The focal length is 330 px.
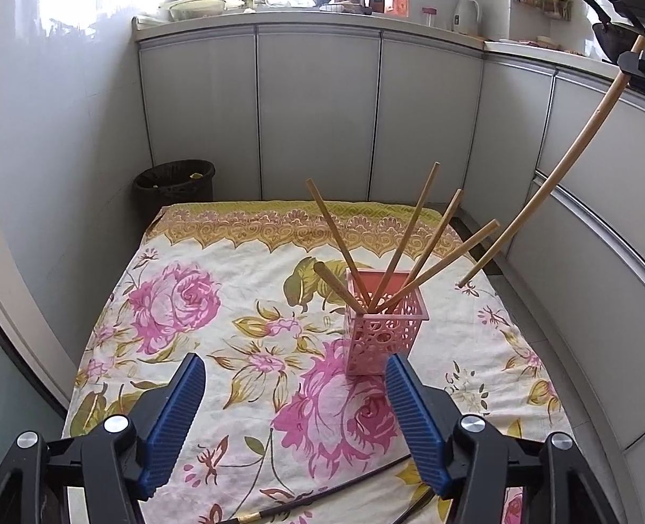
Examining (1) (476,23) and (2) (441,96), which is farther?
(1) (476,23)

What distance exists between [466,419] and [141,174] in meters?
1.094

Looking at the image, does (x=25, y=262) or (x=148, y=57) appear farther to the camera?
(x=148, y=57)

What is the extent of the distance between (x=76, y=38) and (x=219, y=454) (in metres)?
0.880

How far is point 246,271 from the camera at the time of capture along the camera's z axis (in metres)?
0.500

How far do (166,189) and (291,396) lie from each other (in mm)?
707

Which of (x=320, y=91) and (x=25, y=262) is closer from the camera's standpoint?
(x=25, y=262)

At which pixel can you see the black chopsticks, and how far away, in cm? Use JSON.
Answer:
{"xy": [297, 503], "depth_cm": 23.4}

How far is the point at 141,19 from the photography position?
74.7 centimetres

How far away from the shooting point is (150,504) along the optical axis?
210mm

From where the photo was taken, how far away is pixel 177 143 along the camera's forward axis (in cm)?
102.1

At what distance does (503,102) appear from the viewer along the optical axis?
0.899 meters

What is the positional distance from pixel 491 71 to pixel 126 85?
1.221m

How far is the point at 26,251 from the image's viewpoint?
0.422 m

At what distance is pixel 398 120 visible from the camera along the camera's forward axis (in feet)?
3.523

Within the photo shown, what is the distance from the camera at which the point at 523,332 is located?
2.768 feet

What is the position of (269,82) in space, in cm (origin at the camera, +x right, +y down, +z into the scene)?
(-16.3, -58.6, 94.9)

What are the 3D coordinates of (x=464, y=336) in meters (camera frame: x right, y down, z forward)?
(0.197, 0.101, 0.417)
